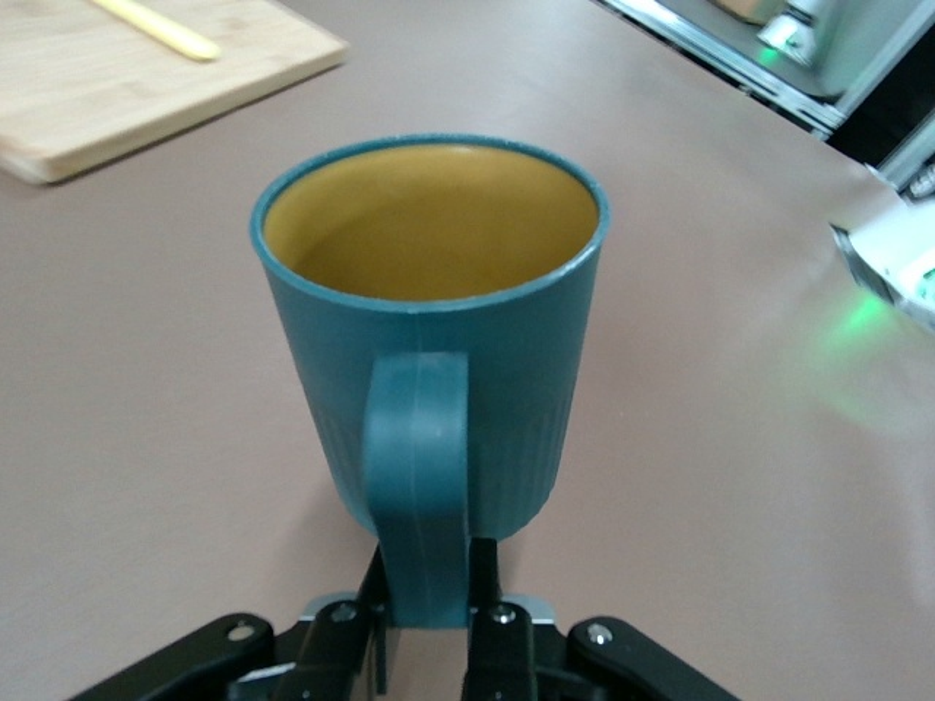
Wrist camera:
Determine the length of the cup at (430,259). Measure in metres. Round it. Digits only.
0.12

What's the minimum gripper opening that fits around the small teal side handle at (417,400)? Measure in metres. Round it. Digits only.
0.02

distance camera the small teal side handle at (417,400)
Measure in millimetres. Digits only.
101

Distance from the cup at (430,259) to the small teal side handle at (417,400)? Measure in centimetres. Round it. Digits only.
8

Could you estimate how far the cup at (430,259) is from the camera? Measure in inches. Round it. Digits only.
7

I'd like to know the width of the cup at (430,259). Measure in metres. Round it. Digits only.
0.07

